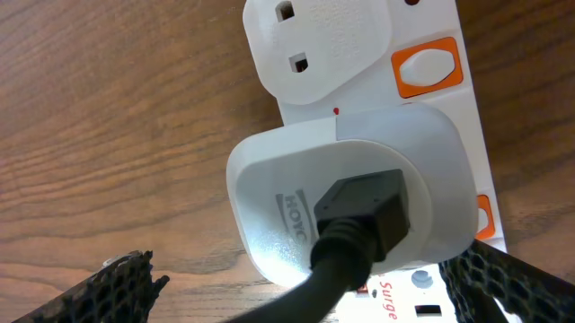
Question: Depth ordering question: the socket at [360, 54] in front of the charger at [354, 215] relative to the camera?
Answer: no

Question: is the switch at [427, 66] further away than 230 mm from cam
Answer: no

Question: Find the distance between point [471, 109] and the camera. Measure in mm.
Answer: 95 mm

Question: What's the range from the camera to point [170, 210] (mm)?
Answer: 173 mm

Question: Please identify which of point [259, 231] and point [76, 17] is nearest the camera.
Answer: point [259, 231]

